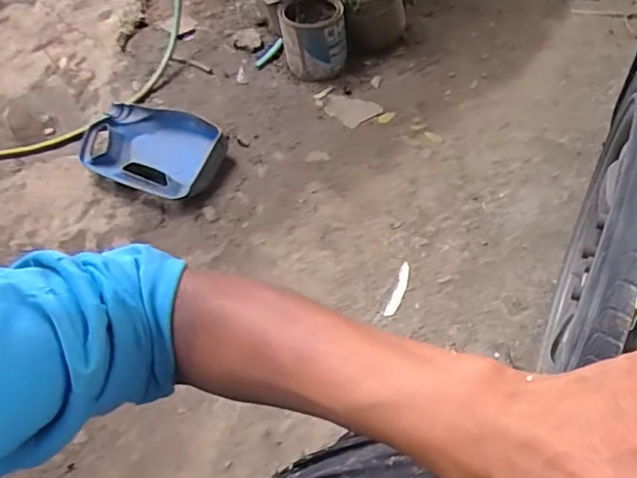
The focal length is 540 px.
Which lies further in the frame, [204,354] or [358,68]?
[358,68]

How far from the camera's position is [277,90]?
4.634ft

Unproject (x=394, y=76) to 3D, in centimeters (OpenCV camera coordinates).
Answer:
(20.2, -41.5, 137.9)

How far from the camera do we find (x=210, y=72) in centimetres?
148.5

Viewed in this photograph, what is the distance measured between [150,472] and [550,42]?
1.370 meters

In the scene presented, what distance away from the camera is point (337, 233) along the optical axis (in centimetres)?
109.4

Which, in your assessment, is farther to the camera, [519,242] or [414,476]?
[519,242]

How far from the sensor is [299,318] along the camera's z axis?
29.0 centimetres

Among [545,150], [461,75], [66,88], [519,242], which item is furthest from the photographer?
[66,88]

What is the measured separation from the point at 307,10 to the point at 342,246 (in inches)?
25.29

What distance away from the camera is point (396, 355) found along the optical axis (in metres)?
0.250

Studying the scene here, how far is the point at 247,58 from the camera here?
59.05 inches

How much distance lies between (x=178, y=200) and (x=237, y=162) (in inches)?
6.16

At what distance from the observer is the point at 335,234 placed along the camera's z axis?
109.4 cm

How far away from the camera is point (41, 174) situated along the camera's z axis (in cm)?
134.6

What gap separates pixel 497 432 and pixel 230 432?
73.0 centimetres

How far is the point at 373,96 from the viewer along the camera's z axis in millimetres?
1342

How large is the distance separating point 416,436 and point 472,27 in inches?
58.55

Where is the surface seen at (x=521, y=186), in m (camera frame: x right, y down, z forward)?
(0.433, -0.112, 1.094)

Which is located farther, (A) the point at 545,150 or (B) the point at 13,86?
(B) the point at 13,86

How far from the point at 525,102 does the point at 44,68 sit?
1.279 m

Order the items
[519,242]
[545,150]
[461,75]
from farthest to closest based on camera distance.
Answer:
1. [461,75]
2. [545,150]
3. [519,242]

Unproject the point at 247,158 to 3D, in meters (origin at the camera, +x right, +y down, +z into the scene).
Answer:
(-0.151, -0.182, 1.273)
